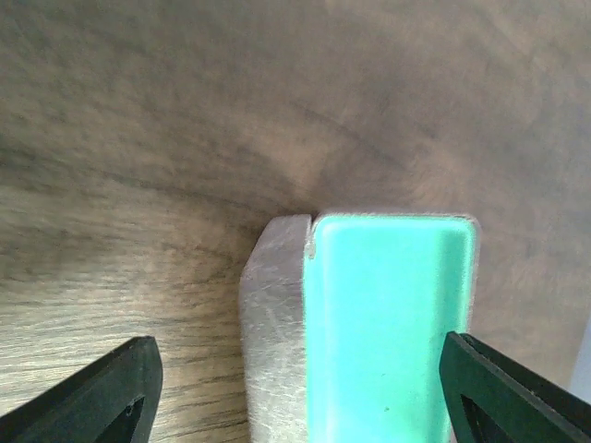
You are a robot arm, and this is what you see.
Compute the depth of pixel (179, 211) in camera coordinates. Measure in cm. 12.8 cm or so.
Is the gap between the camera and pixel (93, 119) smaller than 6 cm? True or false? false
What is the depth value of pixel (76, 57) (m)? The camera is 0.102 m from pixel (76, 57).
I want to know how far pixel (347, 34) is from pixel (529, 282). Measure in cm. Roughly 29.9 cm in a straight line.
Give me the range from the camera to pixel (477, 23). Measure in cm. 21.0 cm from the camera.
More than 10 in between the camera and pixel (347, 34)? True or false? false
